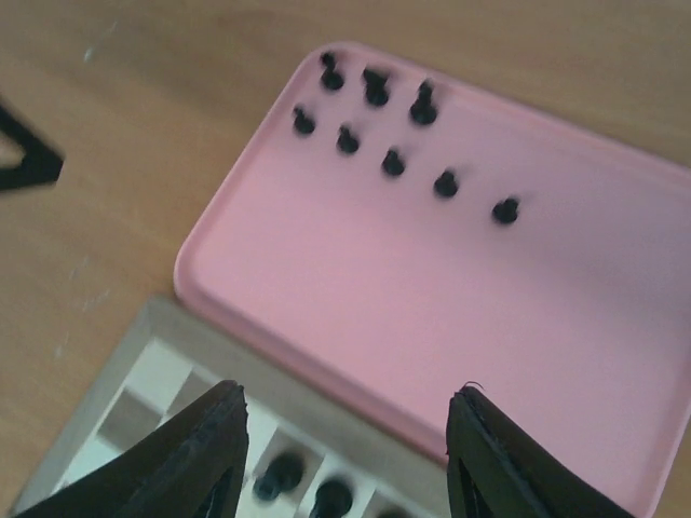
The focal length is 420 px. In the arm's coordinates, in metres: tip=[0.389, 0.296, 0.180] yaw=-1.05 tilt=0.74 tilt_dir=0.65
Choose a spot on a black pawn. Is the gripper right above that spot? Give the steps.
Black pawn: pixel (423, 110)
Where the gripper would land: (382, 392)
Offset right in the image ≈ 0.031 m
Offset up in the image ≈ 0.185 m
Image right, in the arm's axes = (cos(yaw), sin(yaw)) = (cos(-1.05), sin(-1.05)) = (0.498, -0.867)
Image up, in the arm's axes = (-sin(yaw), cos(yaw)) = (0.867, 0.498)
Move = offset right × image right + offset up × image up = 0.031 × (0.498, -0.867) + 0.185 × (0.867, 0.498) = (0.176, 0.065) m
New position = tip + move = (0.389, 0.296) + (0.176, 0.065) = (0.565, 0.361) m
Distance to move = √(0.176² + 0.065²) = 0.188 m
Lined up (within 0.02 m)? 0.188 ≥ 0.02, so no
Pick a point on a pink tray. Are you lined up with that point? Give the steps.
Pink tray: pixel (387, 291)
Where the gripper would land: (382, 392)
Offset right in the image ≈ 0.004 m
Offset up in the image ≈ 0.061 m
Image right, in the arm's axes = (cos(yaw), sin(yaw)) = (cos(-1.05), sin(-1.05)) = (0.498, -0.867)
Image up, in the arm's axes = (-sin(yaw), cos(yaw)) = (0.867, 0.498)
Move = offset right × image right + offset up × image up = 0.004 × (0.498, -0.867) + 0.061 × (0.867, 0.498) = (0.055, 0.027) m
New position = tip + move = (0.389, 0.296) + (0.055, 0.027) = (0.444, 0.323) m
Distance to move = √(0.055² + 0.027²) = 0.061 m
Lined up (within 0.02 m)? 0.061 ≥ 0.02, so no
